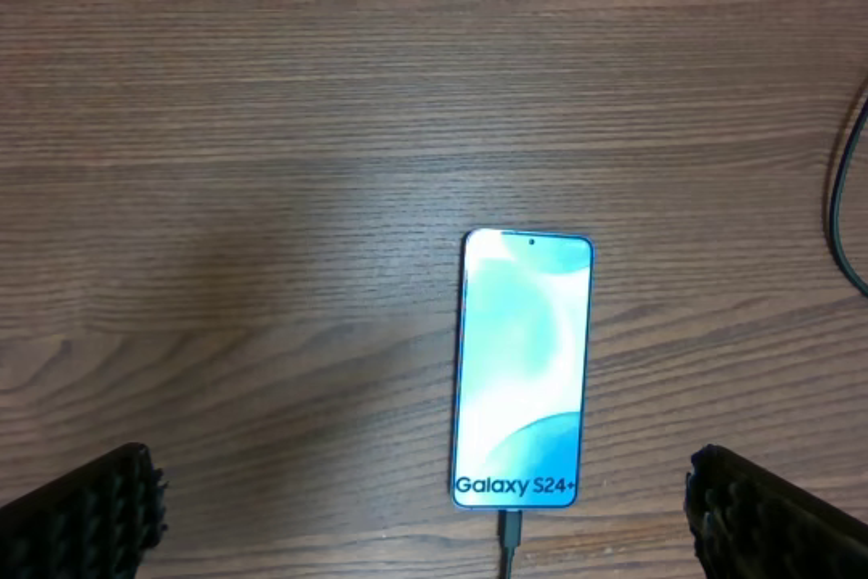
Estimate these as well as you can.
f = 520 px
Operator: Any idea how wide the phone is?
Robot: about 7.4 centimetres
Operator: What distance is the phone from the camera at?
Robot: about 29.4 centimetres
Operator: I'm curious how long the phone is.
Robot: about 15.8 centimetres
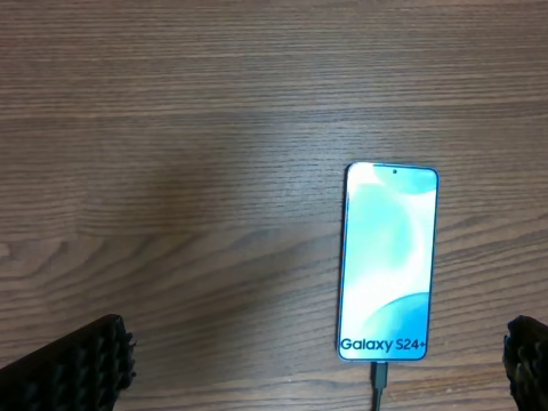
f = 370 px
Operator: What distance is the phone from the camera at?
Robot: about 29.4 centimetres
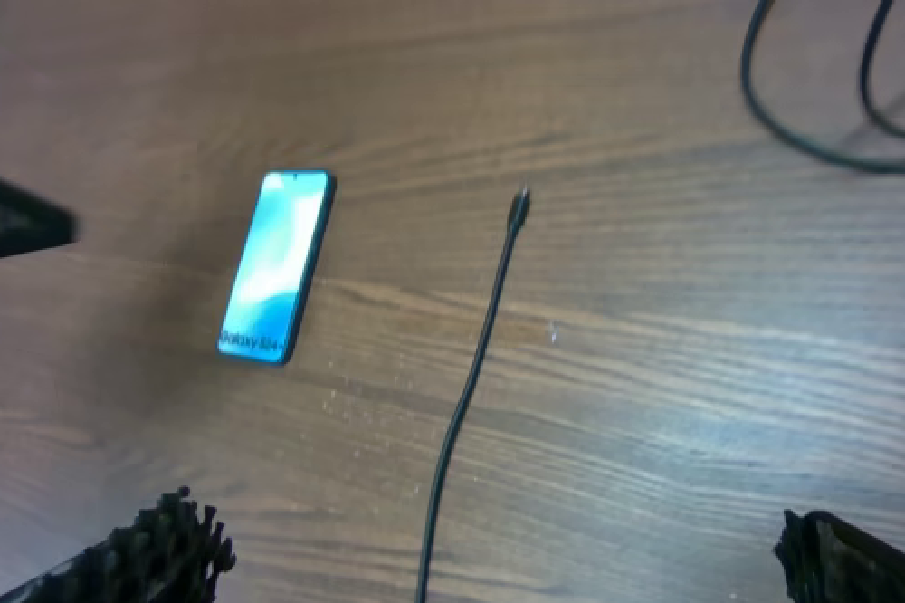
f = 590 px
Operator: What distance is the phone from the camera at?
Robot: about 47.5 centimetres
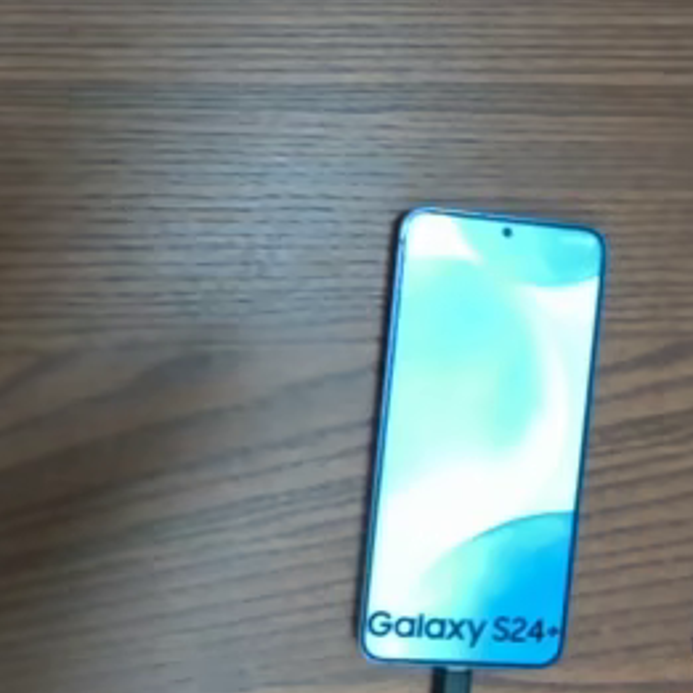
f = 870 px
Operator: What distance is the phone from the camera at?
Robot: about 29.7 centimetres
